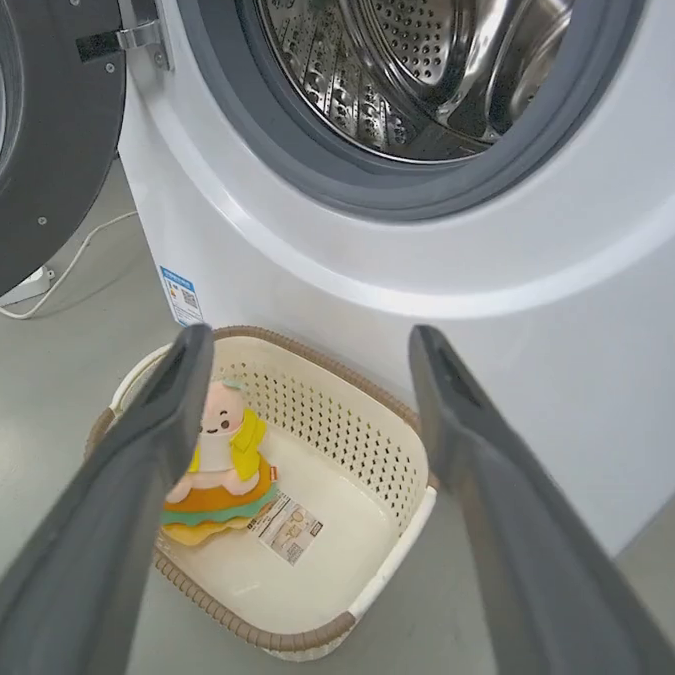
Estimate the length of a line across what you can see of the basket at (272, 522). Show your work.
Physical size ≈ 24.8 cm
Edge pixels: (222, 623), (349, 369)
Size in pixels = √((349 - 222)² + (623 - 369)²) = 284 px
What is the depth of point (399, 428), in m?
0.461
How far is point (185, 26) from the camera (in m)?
0.414
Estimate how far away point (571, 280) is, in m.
0.312
